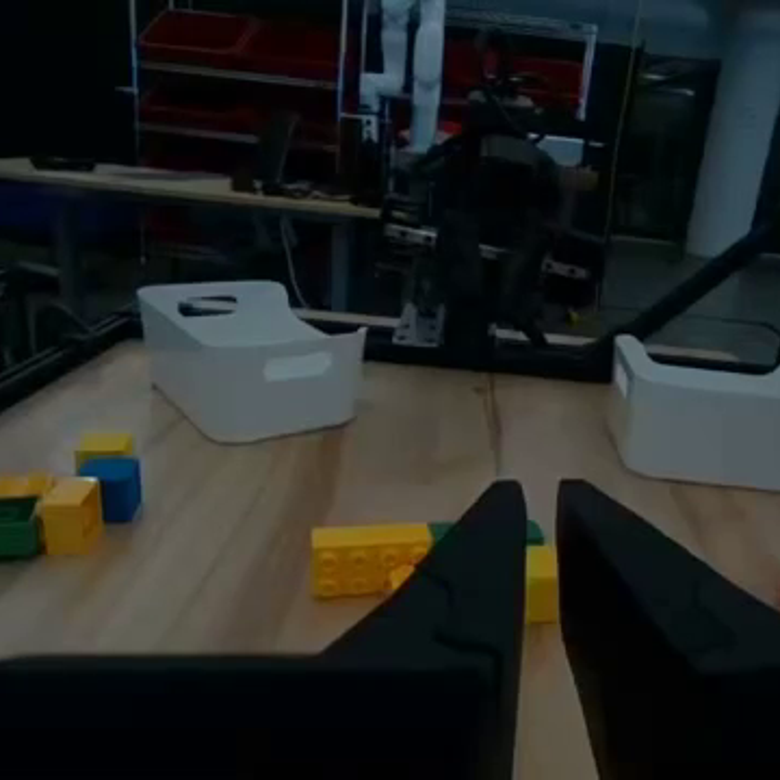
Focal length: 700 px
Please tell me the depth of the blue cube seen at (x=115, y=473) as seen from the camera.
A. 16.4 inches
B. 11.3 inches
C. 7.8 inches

A

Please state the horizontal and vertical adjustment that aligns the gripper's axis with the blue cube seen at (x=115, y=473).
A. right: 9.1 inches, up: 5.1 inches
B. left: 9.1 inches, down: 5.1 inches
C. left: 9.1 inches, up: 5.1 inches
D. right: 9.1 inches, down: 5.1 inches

B

